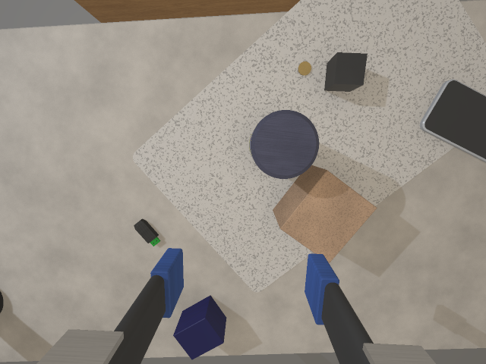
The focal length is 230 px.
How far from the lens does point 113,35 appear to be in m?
0.31

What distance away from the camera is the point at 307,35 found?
0.31 metres

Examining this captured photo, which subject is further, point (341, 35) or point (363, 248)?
point (363, 248)

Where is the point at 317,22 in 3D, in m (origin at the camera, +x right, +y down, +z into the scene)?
(0.101, -0.217, 0.305)

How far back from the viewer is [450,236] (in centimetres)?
35.4

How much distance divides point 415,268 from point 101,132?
53.5 cm

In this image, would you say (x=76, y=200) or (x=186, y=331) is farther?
(x=76, y=200)

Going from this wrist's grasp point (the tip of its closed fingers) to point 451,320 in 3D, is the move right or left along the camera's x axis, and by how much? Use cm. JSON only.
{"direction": "right", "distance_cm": 35.0}

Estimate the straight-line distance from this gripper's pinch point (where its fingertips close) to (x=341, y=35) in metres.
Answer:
0.34

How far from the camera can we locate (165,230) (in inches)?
14.10

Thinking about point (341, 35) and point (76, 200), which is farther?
point (76, 200)

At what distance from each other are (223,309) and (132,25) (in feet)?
1.48

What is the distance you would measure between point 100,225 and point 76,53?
0.25m

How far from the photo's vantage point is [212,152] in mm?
336

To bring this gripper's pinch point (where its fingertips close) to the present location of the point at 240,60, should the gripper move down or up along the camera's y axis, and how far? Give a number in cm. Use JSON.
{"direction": "up", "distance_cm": 21.5}

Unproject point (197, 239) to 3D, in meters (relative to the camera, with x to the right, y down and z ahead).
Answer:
(-0.074, 0.092, 0.360)

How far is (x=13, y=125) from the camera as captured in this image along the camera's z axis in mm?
334

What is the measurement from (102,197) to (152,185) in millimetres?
81

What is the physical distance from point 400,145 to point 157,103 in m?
0.36

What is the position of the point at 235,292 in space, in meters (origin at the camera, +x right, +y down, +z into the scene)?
(-0.012, 0.184, 0.375)

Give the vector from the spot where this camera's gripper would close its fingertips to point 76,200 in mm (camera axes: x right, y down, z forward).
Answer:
(-261, -18, 236)

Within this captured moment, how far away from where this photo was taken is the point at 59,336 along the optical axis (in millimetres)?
393

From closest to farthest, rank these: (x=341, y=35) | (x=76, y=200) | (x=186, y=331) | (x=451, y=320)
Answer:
(x=341, y=35)
(x=186, y=331)
(x=76, y=200)
(x=451, y=320)

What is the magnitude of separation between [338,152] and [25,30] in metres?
0.47

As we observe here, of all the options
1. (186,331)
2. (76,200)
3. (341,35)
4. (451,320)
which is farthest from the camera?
(451,320)

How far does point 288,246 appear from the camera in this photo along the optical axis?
0.36 meters

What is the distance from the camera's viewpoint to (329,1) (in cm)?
30.1
